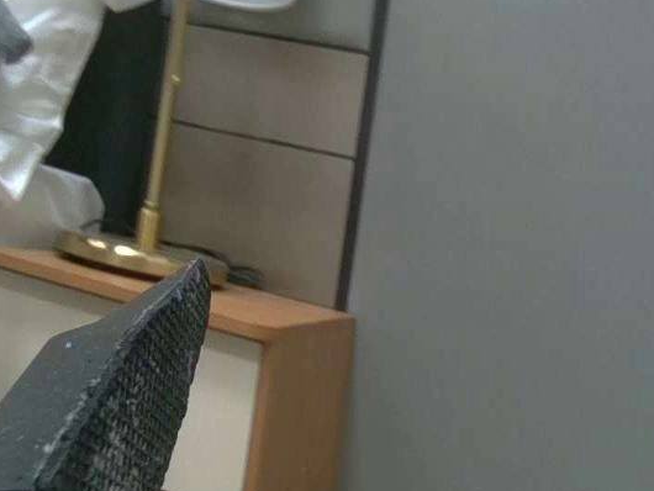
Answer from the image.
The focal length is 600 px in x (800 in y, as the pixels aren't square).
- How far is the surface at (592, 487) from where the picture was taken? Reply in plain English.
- Maybe 79.7 centimeters.
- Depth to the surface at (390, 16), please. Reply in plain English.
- Its depth is about 92.2 centimeters.
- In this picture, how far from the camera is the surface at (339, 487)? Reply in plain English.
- 91.4 centimeters, roughly.
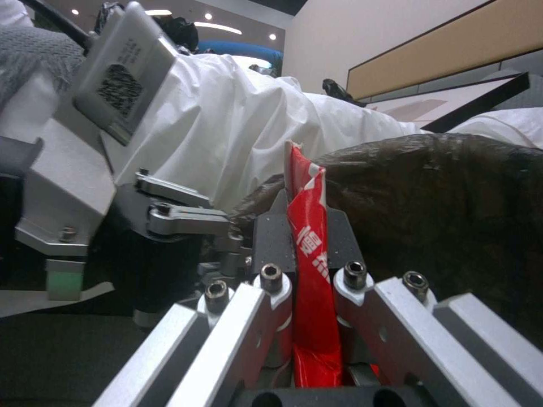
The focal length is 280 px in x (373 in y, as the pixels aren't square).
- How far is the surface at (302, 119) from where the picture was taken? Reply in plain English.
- Maybe 44.6 centimeters.
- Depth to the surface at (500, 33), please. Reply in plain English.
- Its depth is about 121.2 centimeters.
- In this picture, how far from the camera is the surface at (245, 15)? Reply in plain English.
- 483.6 centimeters, roughly.
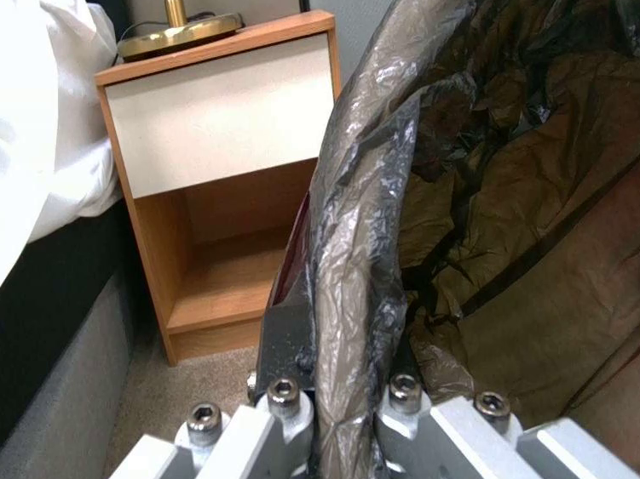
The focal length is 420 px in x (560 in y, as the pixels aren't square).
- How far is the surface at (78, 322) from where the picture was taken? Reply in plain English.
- Maybe 57.7 centimeters.
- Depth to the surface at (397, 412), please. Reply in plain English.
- Its depth is about 9.7 centimeters.
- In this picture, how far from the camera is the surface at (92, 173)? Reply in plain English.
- 60.3 centimeters, roughly.
